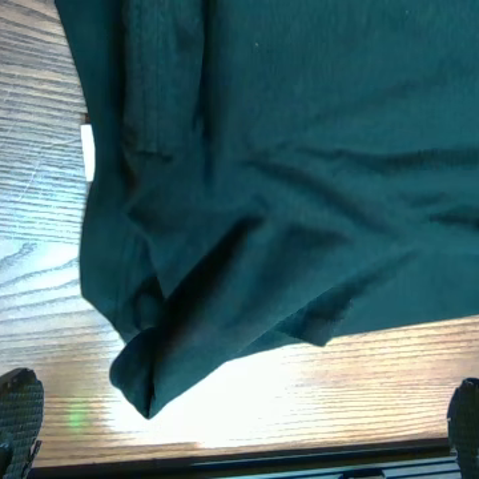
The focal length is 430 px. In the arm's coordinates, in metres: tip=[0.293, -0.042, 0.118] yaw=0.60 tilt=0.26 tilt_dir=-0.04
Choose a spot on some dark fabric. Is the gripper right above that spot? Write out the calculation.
Dark fabric: at (382, 166)
Going straight down, the gripper lands at: (191, 156)
Error right in the picture ≈ 0.096 m
Error up in the picture ≈ -0.012 m
Picture right, in the arm's axes = (cos(yaw), sin(yaw)) = (cos(0.60), sin(0.60)) = (0.825, 0.565)
Picture up, in the arm's axes = (-sin(yaw), cos(yaw)) = (-0.565, 0.825)
Move = error right × picture right + error up × picture up = 0.096 × (0.825, 0.565) + (-0.012) × (-0.565, 0.825) = (0.086, 0.044) m
New position = tip + move = (0.293, -0.042) + (0.086, 0.044) = (0.379, 0.002) m
Length of the move = √(0.086² + 0.044²) = 0.097 m
Lined up (within 0.02 m)? 0.097 ≥ 0.02, so no
